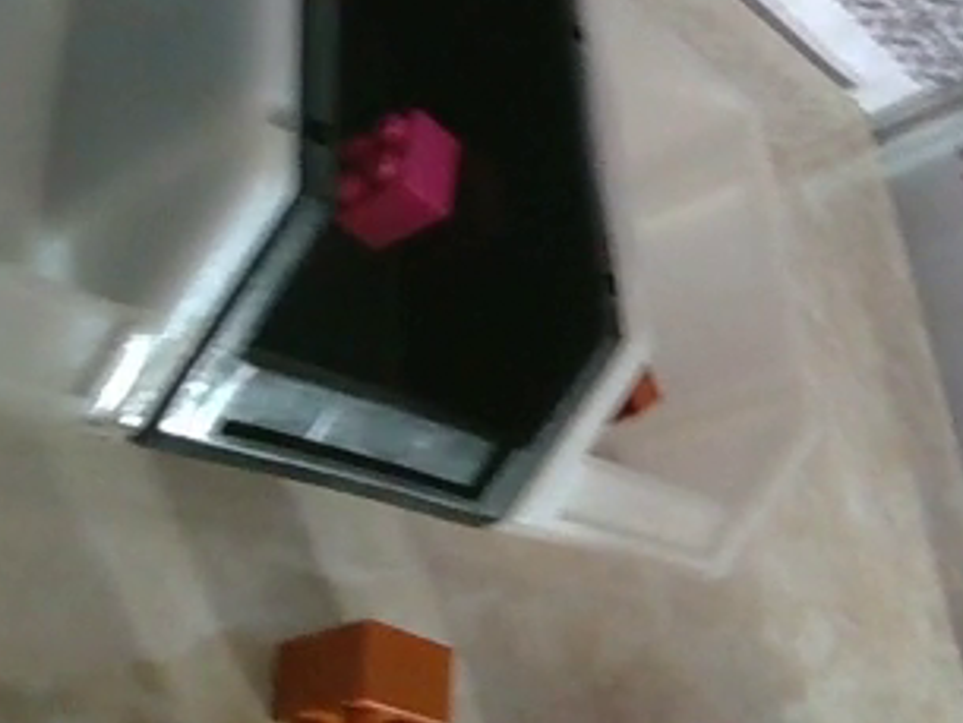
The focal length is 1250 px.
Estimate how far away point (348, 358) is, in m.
0.36
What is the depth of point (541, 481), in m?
0.35
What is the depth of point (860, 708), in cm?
55.2
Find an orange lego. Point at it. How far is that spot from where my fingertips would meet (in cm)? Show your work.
Where the fingertips would meet: pixel (596, 646), depth ≈ 9.4 cm
Orange lego: pixel (364, 686), depth ≈ 28.6 cm
Ahead = object depth - fingertip depth = 28.6 - 9.4 = 19.2 cm
Right of the fingertips ≈ -5.2 cm
Down from the fingertips ≈ 7.9 cm
Total distance = √(ahead² + right² + down²) = √(19.2² + (-5.2)² + 7.9²) = 21.4 cm
